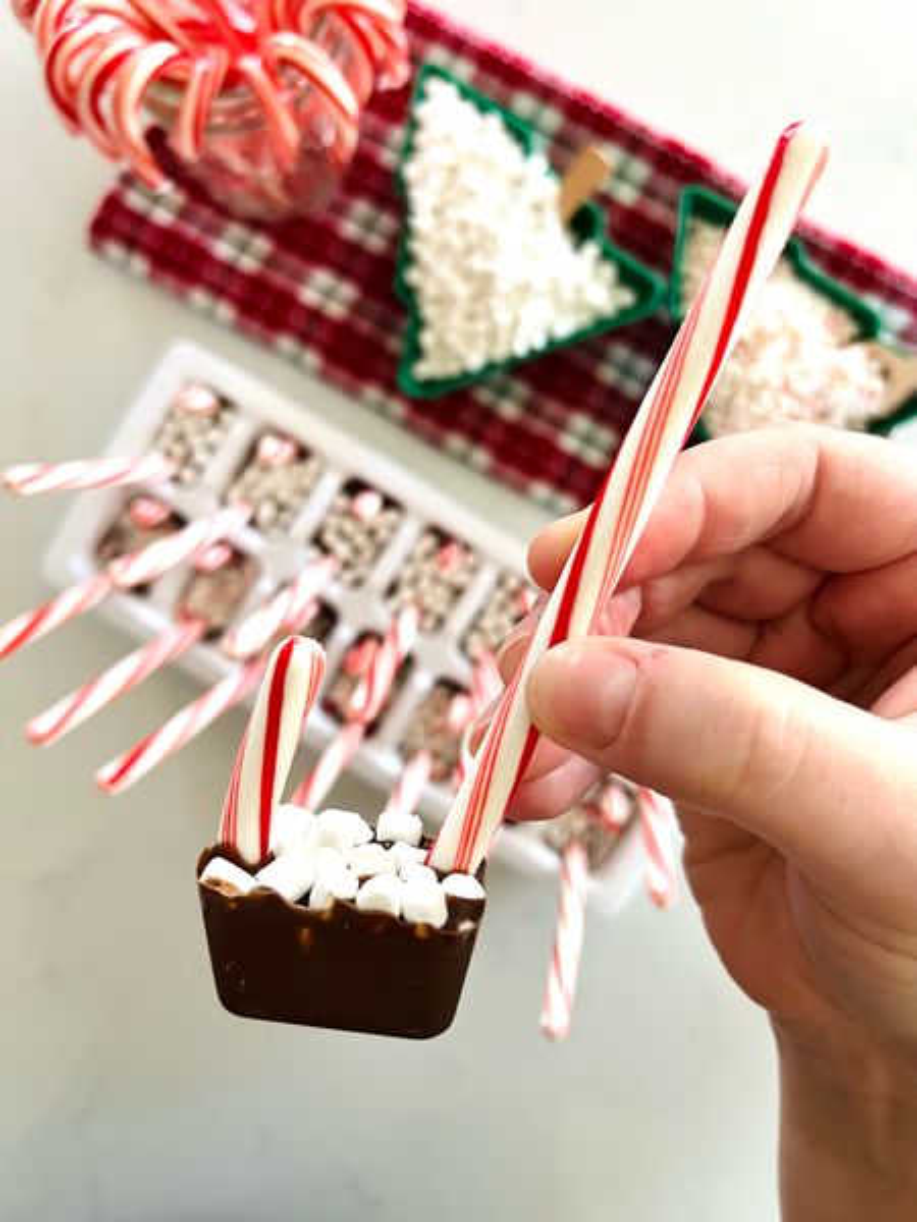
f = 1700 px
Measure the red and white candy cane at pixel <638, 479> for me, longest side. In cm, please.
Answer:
About 12.3 centimetres.
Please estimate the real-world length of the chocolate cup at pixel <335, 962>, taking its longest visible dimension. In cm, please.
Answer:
Around 4.2 centimetres, longest side.
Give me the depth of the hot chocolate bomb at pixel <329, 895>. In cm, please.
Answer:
Roughly 27.1 centimetres.
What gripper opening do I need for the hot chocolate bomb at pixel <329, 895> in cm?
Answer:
About 3.9 centimetres, judging by the image.
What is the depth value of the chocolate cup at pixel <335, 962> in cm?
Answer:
About 27.6 centimetres.
